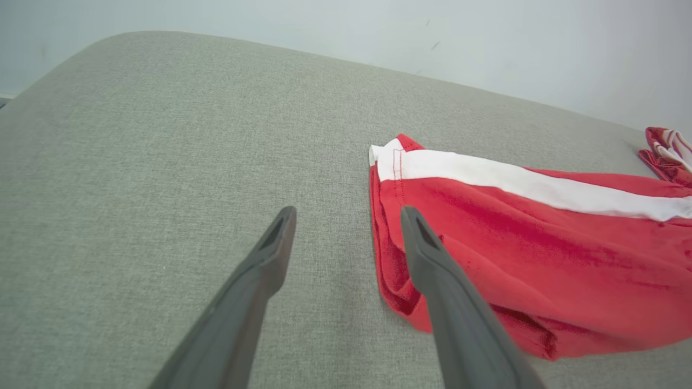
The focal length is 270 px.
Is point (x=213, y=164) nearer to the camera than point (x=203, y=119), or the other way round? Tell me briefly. Point (x=213, y=164) sits closer.
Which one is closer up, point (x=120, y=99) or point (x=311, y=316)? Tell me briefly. Point (x=311, y=316) sits closer.
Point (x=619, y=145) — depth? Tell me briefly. Around 35.9 cm.
